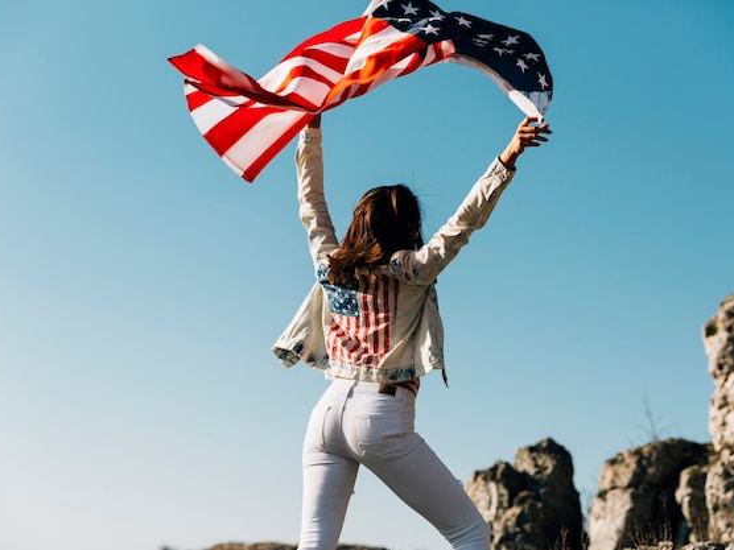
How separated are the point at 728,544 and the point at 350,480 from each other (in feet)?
11.6

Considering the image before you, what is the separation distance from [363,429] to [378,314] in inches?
23.5

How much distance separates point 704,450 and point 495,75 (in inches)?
604

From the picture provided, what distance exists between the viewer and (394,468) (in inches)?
171

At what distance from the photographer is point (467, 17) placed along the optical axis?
6.26 metres

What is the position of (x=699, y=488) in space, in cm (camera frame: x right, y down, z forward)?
(604, 389, 1852)

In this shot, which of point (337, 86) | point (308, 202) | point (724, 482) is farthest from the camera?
point (724, 482)

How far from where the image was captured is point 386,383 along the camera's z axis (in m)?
4.41

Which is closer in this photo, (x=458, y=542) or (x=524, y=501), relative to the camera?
(x=458, y=542)

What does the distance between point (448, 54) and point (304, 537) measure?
3267mm

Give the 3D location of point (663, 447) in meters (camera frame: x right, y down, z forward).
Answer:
(5.72, 3.34, 19.65)

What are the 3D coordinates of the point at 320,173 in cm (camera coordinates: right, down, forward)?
(-24, -51, 515)

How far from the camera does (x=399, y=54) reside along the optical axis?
6.06m

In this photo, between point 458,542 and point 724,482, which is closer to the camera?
point 458,542

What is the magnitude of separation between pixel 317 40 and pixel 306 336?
104 inches

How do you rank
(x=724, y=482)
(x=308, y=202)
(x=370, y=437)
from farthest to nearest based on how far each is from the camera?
1. (x=724, y=482)
2. (x=308, y=202)
3. (x=370, y=437)

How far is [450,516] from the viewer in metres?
4.31

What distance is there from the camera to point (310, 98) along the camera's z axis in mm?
6098

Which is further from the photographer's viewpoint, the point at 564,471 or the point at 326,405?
the point at 564,471

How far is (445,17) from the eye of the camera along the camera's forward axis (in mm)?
6241

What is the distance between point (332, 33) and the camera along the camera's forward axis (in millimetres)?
6890

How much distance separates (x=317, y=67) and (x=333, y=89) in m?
0.46

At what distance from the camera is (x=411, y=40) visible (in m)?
6.05
